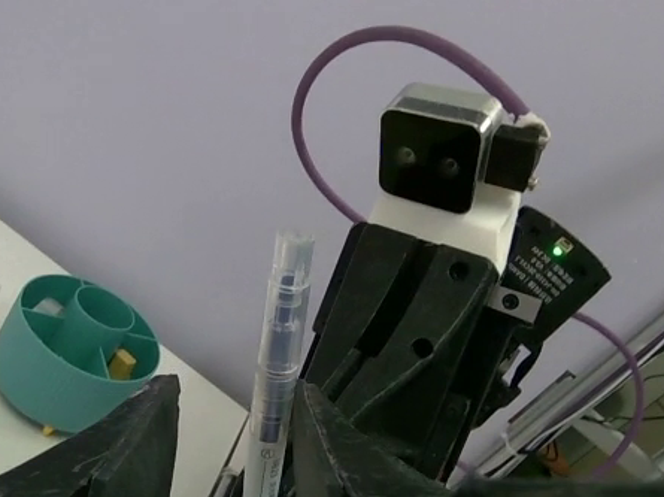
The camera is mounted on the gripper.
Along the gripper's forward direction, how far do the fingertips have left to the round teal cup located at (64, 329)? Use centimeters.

25.7 centimeters

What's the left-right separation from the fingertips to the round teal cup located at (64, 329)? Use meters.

0.171 meters to the left

